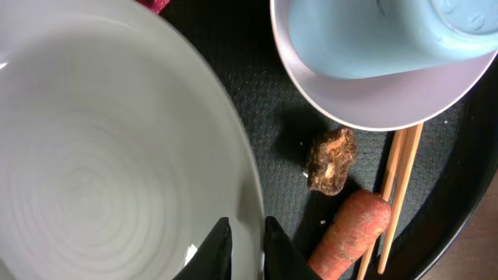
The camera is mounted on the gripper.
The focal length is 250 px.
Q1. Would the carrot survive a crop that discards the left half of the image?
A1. yes

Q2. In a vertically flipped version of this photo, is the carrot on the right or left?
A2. right

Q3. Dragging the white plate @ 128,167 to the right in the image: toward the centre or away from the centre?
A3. toward the centre

